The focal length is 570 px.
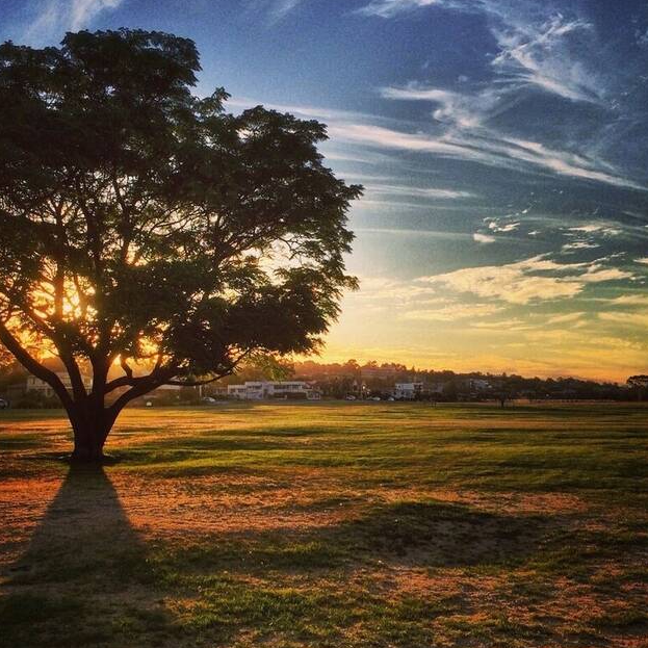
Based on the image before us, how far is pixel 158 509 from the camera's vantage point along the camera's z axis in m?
15.3

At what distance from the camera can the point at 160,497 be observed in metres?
17.0

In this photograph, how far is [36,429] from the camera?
44.1m

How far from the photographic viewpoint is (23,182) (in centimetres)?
1900

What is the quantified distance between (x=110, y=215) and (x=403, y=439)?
67.5ft

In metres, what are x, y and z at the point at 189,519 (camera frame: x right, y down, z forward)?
(-3.37, 4.89, 14.07)

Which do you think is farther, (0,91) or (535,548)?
(0,91)

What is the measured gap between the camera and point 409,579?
33.4 feet

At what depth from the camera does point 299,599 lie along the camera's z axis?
29.2 ft

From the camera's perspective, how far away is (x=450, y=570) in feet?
35.4

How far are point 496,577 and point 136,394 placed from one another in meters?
18.2

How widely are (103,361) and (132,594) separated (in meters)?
16.6

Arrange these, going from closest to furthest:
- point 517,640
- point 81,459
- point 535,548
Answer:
point 517,640 < point 535,548 < point 81,459

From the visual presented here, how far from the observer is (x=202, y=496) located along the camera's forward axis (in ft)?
56.1

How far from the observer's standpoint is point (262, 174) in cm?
2345

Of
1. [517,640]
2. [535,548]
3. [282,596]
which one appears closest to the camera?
[517,640]

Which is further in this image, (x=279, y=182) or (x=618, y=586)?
(x=279, y=182)

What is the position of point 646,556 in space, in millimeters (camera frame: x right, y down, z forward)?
(6469, 4682, 11507)

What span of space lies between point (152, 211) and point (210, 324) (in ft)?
24.7

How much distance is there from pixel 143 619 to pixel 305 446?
22.9 m

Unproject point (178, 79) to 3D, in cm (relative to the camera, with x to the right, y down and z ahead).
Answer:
(-598, -1001, 2309)

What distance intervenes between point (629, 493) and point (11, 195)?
2253cm

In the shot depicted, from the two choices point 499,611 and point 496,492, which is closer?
point 499,611
